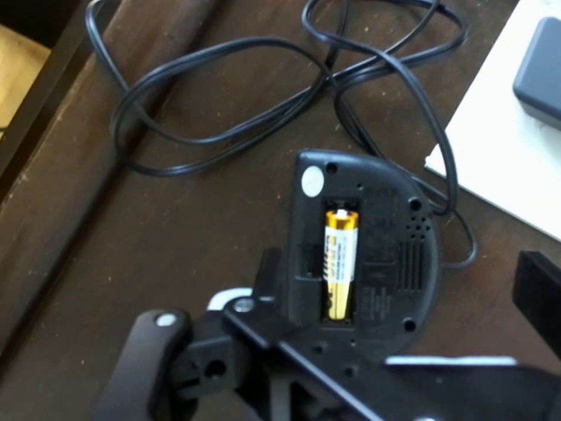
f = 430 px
Could you tell me how far apart the battery located at (341, 262) and pixel (57, 203) really are?
(A) 23.4 cm
(B) 15.5 cm
(C) 35.2 cm
(D) 10.3 cm
Answer: B
Check: pixel (189, 218) nearer than 20 cm to camera?
(A) Yes
(B) No
Answer: B
I'd like the distance from the camera to the battery located at (341, 262).
(A) 18.7 cm
(B) 39.8 cm
(C) 180.9 cm
(D) 84.9 cm
Answer: A
Depth reading at pixel (57, 203)?
(A) 43.3 cm
(B) 7.2 cm
(C) 23.8 cm
(D) 13.1 cm
Answer: C
Could you tell me how far apart pixel (466, 323) and pixel (126, 165) really are?
(A) 9.3 cm
(B) 20.5 cm
(C) 4.3 cm
(D) 44.8 cm
Answer: B
Estimate the camera's range to pixel (466, 323).
(A) 21.8 cm
(B) 81.5 cm
(C) 157.6 cm
(D) 42.1 cm
Answer: A
